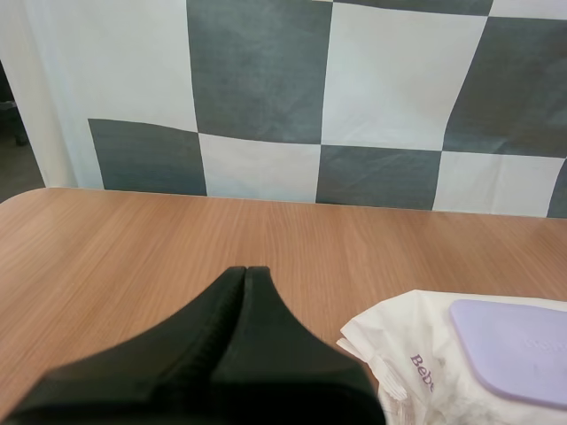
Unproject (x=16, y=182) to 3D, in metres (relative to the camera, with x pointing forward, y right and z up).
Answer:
(1.866, -1.497, 0.154)

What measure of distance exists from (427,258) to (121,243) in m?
0.327

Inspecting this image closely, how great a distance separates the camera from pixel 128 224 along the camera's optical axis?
1.294 ft

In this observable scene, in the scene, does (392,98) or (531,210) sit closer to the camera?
(392,98)

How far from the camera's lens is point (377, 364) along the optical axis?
22.3 centimetres

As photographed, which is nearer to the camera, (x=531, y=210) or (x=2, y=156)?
(x=531, y=210)

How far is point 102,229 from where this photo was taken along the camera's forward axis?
1.258 ft

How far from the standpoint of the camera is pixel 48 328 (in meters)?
0.268

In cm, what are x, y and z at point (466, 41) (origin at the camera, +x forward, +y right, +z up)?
(35.7, 18.5, 17.8)

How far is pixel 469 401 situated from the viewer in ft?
0.540

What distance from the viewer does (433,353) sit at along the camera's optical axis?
20.0 cm

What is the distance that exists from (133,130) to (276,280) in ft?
0.899

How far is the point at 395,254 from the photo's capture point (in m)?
0.373

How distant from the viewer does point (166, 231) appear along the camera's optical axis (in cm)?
38.8

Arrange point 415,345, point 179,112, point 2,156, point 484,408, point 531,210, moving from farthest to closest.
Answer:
point 2,156, point 531,210, point 179,112, point 415,345, point 484,408

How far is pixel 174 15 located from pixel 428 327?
15.05 inches

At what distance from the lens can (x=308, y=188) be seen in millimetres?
453

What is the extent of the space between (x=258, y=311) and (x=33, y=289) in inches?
12.14

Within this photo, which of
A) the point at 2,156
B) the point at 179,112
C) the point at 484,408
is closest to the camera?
the point at 484,408

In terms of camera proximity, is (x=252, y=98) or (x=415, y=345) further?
(x=252, y=98)

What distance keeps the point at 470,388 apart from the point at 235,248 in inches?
9.96

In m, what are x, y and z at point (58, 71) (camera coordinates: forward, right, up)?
(0.405, -0.275, 0.166)

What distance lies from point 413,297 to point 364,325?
0.135 feet
